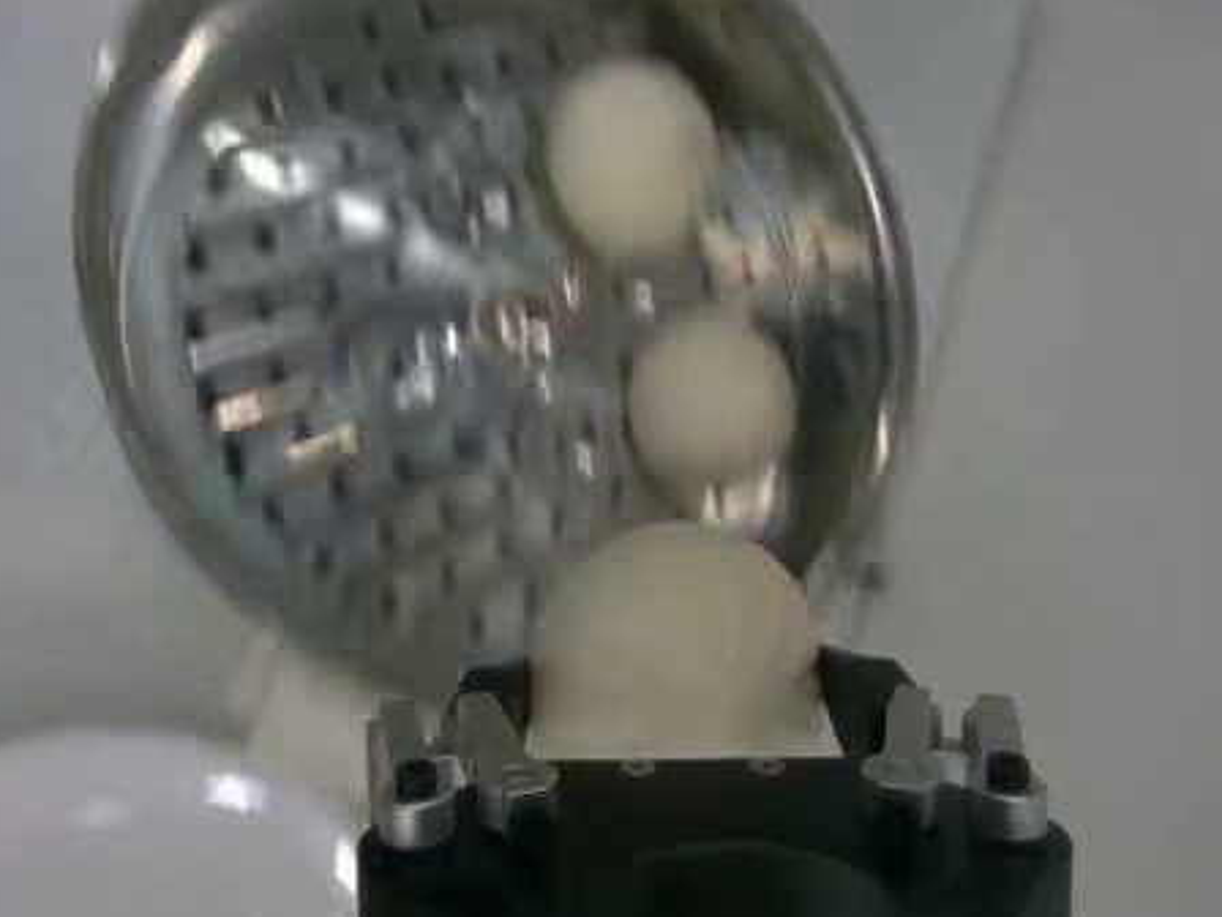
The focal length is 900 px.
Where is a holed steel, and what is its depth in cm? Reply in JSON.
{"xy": [415, 361], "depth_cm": 35.0}
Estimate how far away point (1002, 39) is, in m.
0.720
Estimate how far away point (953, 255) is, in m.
0.678
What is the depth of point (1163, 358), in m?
0.504
